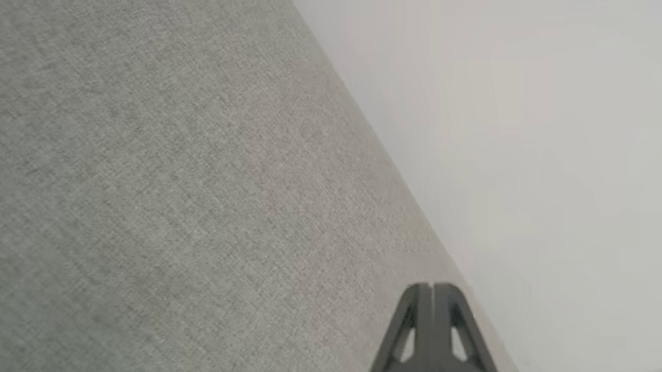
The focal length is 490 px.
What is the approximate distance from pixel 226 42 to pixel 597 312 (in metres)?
0.633

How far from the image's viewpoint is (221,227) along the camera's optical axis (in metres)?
0.220

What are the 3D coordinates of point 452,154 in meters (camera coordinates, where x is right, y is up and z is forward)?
(0.149, 0.040, 0.595)

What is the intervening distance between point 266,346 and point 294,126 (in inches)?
5.37

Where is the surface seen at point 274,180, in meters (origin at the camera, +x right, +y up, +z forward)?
(-0.028, 0.003, 0.262)

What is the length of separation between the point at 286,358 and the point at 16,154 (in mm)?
122

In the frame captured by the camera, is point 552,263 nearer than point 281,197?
No

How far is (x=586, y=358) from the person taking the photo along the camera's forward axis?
704 millimetres

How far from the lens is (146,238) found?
0.626ft

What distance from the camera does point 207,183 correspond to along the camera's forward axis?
224 mm

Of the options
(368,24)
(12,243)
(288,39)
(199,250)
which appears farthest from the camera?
(368,24)

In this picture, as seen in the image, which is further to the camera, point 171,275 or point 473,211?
point 473,211

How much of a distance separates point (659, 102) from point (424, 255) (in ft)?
1.086

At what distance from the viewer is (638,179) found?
0.526 m

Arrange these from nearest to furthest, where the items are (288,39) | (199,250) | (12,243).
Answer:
(12,243)
(199,250)
(288,39)

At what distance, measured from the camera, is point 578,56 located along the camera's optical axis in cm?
48.5

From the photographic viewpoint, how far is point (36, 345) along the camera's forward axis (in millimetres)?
152

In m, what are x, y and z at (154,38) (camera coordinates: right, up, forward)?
(-0.076, 0.065, 0.239)

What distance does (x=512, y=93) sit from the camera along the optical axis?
0.530 m

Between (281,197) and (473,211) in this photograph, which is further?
(473,211)

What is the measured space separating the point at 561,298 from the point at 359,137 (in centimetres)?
46.5

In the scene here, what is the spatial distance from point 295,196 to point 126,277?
0.348 ft

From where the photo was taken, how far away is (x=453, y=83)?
54.9 cm
